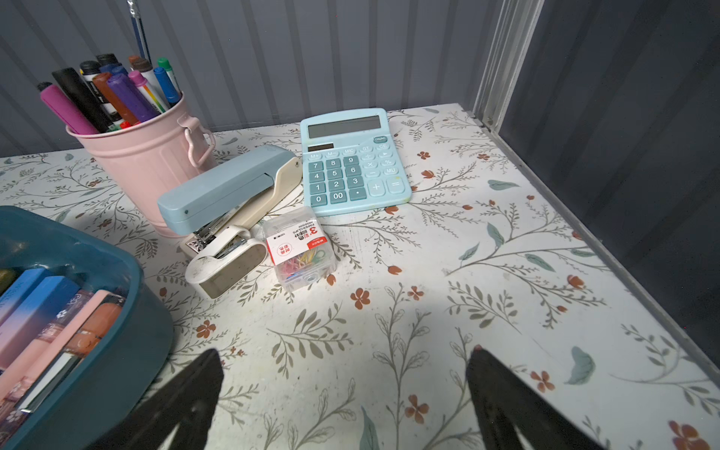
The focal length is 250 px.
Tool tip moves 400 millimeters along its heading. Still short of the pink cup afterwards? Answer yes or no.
No
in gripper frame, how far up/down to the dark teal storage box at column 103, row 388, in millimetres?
Down: 55 millimeters
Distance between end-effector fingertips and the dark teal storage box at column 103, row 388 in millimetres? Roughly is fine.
153 millimeters
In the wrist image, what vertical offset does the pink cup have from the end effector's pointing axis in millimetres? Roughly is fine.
Up: 37 millimeters
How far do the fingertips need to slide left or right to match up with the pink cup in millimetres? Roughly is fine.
Left: 175 millimeters
